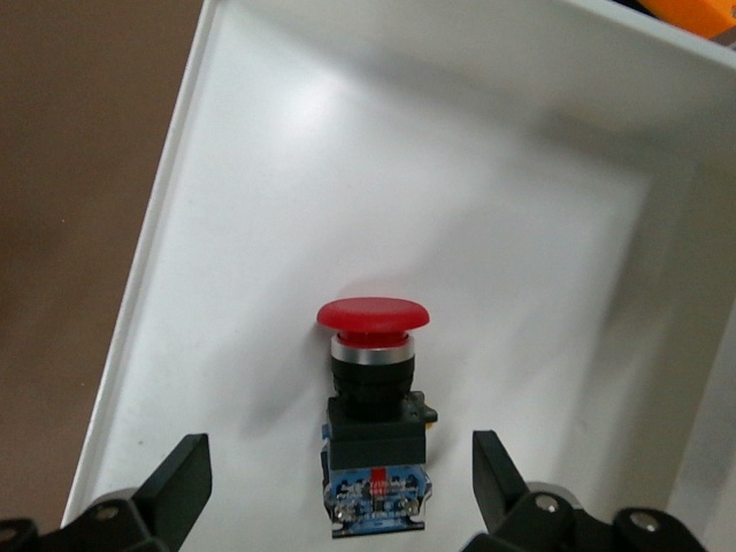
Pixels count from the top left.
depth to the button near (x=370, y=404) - 0.14 meters
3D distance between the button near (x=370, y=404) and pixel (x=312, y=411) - 0.04 meters
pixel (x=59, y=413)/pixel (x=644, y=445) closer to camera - Pixel (x=644, y=445)
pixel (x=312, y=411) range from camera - 0.17 meters
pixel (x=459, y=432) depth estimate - 0.18 meters
